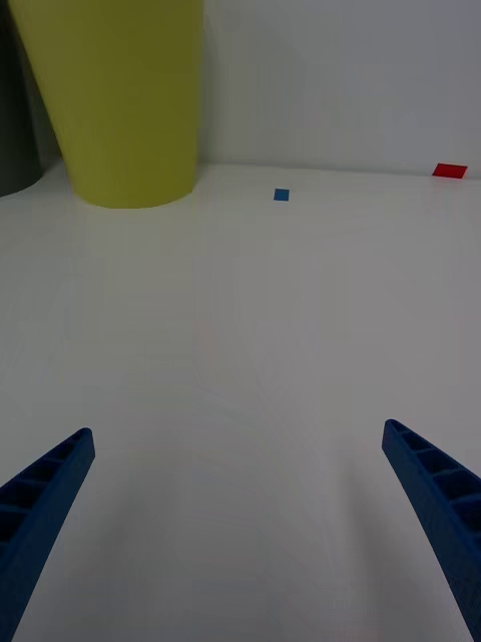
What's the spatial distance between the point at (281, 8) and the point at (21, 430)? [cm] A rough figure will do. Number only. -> 53
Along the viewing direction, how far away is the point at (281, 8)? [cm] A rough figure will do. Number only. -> 47
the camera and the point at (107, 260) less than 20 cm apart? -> no
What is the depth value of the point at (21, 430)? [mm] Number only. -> 231
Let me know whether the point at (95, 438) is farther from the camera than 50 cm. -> no
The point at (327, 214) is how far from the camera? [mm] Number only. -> 470
